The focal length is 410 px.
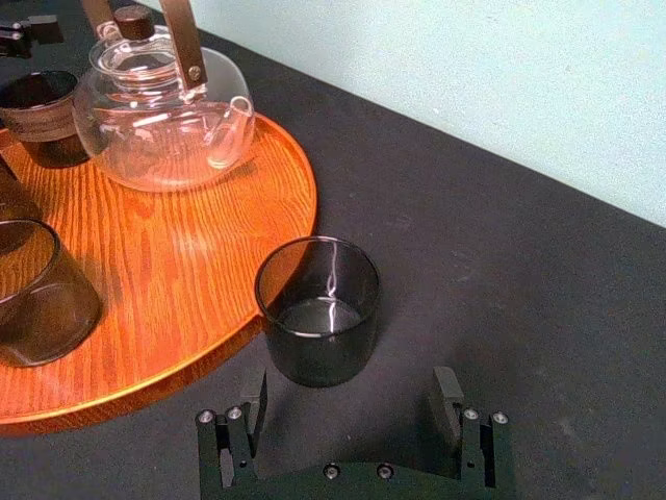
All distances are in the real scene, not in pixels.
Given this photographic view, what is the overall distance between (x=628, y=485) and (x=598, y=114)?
0.836 ft

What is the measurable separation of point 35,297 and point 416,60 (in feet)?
1.190

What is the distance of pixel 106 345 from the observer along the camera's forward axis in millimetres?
248

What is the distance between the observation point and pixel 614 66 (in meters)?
0.288

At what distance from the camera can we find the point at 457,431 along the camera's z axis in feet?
0.493

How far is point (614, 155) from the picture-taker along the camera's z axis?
319 millimetres

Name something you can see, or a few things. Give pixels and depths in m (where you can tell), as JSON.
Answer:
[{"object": "tray", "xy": [208, 260], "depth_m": 0.293}, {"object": "glass", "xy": [318, 311]}]

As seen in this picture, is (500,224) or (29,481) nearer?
(29,481)

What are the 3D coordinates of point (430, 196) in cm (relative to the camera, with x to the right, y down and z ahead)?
(7.9, -5.0, 34.2)

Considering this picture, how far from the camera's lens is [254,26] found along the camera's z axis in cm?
52.1

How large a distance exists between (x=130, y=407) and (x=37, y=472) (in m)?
0.049

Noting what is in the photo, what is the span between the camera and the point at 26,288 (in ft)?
0.670

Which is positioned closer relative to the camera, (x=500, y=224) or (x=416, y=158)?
(x=500, y=224)

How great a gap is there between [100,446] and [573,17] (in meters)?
0.405

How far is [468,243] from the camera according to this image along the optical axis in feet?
1.004

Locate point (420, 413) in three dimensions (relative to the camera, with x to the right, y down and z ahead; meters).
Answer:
(0.047, 0.086, 0.223)

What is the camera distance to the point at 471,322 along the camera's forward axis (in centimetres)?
26.1

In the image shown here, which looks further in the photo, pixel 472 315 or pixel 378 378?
pixel 472 315
